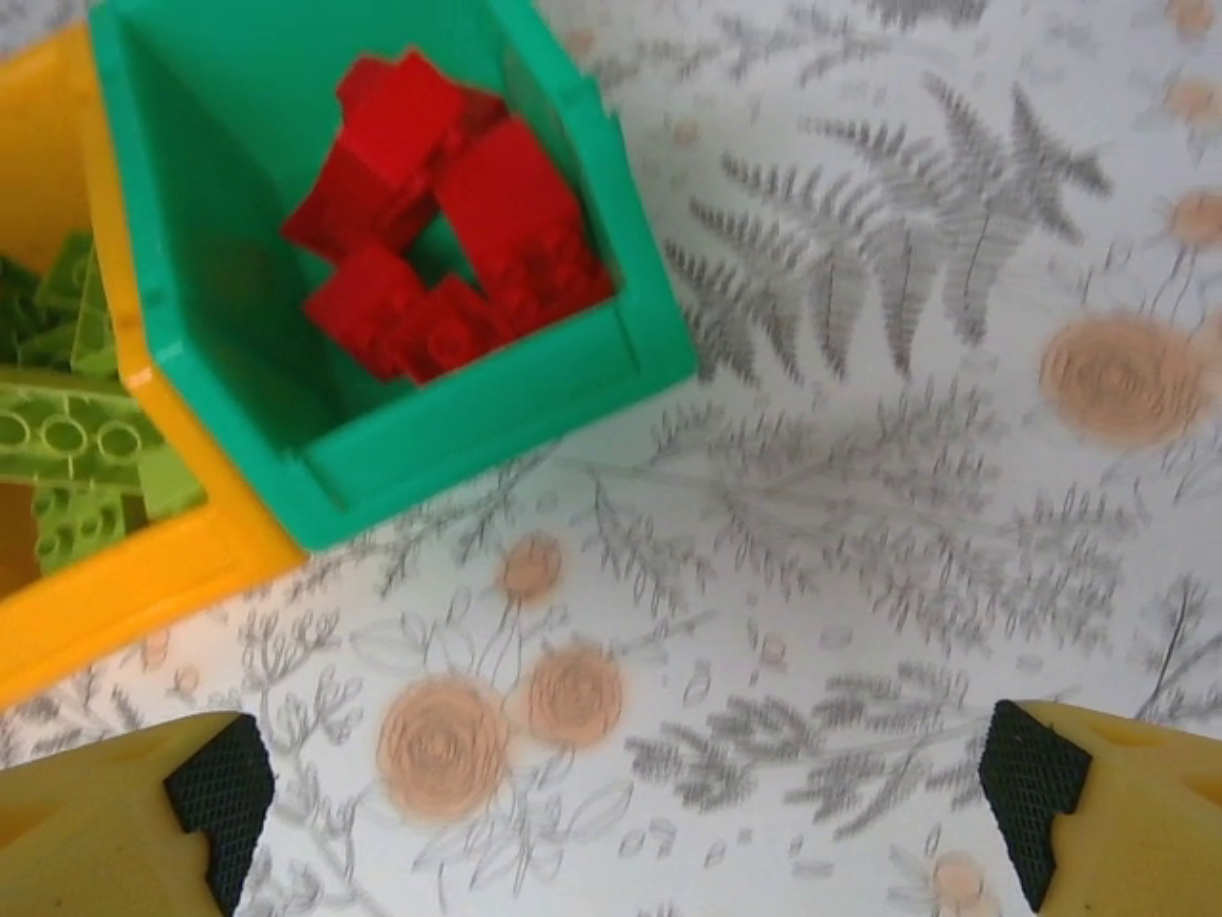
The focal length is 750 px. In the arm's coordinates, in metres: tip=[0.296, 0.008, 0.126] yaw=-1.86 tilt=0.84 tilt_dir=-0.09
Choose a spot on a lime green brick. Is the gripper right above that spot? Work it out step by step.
Lime green brick: pixel (73, 430)
Going straight down, the gripper lands at: (716, 748)
Gap right in the image ≈ -0.187 m
Gap up in the image ≈ 0.093 m
Image right, in the arm's axes = (cos(yaw), sin(yaw)) = (cos(-1.86), sin(-1.86)) = (-0.285, -0.958)
Image up, in the arm's axes = (-sin(yaw), cos(yaw)) = (0.958, -0.285)
Move = gap right × image right + gap up × image up = -0.187 × (-0.285, -0.958) + 0.093 × (0.958, -0.285) = (0.142, 0.153) m
Target = tip + move = (0.296, 0.008) + (0.142, 0.153) = (0.438, 0.161) m
Length of the move = √(0.142² + 0.153²) = 0.209 m
Lined up (within 0.02 m)? 0.209 ≥ 0.02, so no
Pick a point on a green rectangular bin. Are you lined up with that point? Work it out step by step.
Green rectangular bin: pixel (218, 86)
Going straight down, the gripper lands at: (716, 748)
Gap right in the image ≈ -0.152 m
Gap up in the image ≈ 0.214 m
Image right, in the arm's axes = (cos(yaw), sin(yaw)) = (cos(-1.86), sin(-1.86)) = (-0.285, -0.958)
Image up, in the arm's axes = (-sin(yaw), cos(yaw)) = (0.958, -0.285)
Move = gap right × image right + gap up × image up = -0.152 × (-0.285, -0.958) + 0.214 × (0.958, -0.285) = (0.248, 0.085) m
Target = tip + move = (0.296, 0.008) + (0.248, 0.085) = (0.544, 0.093) m
Length of the move = √(0.248² + 0.085²) = 0.262 m
Lined up (within 0.02 m)? 0.262 ≥ 0.02, so no
